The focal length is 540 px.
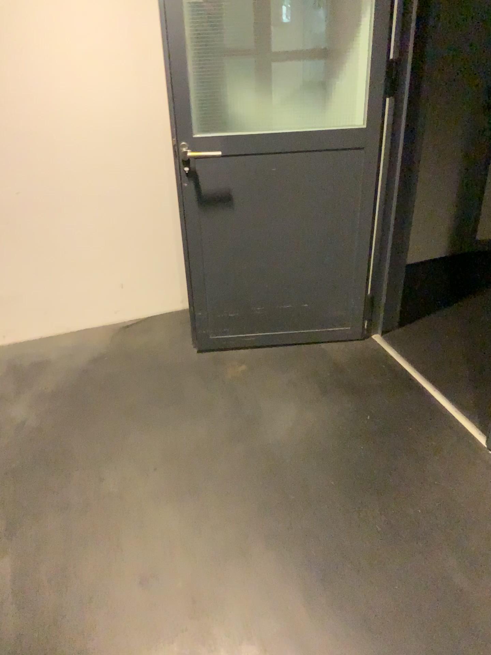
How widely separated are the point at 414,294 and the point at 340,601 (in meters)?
2.00

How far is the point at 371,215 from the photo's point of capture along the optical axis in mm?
2461

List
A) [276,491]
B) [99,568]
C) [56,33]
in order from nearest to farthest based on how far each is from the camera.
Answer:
[99,568] → [276,491] → [56,33]

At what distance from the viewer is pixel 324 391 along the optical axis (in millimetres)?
2443

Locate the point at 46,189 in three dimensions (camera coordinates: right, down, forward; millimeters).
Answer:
(-957, -632, 2627)

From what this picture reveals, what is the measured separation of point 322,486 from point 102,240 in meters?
1.69

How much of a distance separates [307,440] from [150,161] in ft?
5.15

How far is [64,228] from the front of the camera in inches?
108

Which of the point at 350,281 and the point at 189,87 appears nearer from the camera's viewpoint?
the point at 189,87

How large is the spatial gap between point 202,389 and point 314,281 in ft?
2.42

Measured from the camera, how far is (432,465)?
6.63 ft

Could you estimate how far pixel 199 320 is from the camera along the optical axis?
2664 millimetres

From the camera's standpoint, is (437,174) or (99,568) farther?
(437,174)

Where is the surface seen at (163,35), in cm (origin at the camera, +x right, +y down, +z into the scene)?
(-31, -108, 206)

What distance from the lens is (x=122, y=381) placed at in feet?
8.48

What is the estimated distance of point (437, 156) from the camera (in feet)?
10.8

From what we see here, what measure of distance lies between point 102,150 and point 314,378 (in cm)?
149

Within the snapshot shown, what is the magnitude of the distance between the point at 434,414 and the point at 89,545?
1.43m

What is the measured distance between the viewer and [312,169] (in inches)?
91.9

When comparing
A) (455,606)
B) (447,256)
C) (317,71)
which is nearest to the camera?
(455,606)

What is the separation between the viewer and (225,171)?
2.31m

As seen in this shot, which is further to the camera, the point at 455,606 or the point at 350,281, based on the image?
the point at 350,281

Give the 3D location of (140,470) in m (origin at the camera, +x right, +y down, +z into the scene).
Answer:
(-0.40, 0.57, 2.08)
